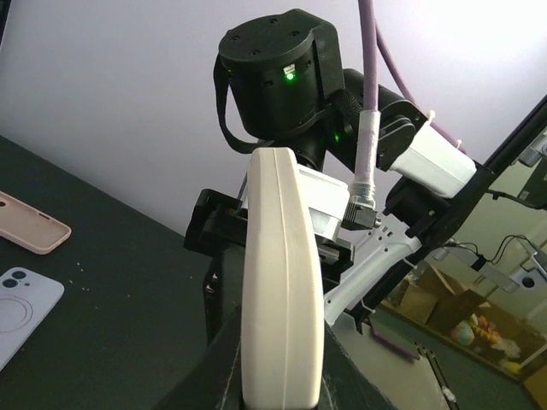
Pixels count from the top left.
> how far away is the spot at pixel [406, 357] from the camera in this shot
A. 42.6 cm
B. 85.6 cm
B.
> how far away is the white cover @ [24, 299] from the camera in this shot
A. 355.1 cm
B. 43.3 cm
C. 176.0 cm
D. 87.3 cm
B.
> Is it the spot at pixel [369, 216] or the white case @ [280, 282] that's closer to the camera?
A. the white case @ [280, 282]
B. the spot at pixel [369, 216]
A.
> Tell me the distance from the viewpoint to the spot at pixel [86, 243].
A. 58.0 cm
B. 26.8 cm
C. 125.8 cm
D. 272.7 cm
A.
